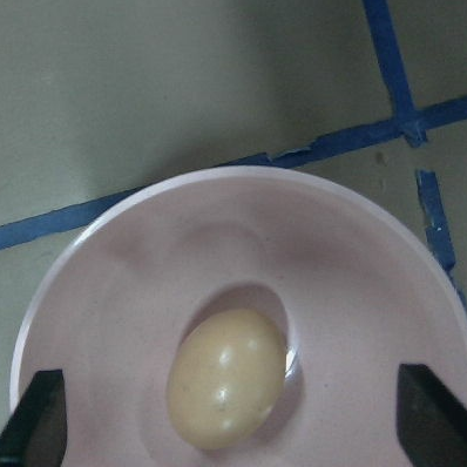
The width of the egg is 1.6 inches.
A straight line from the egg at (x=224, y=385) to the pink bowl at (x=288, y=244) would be 2.4 inches long.
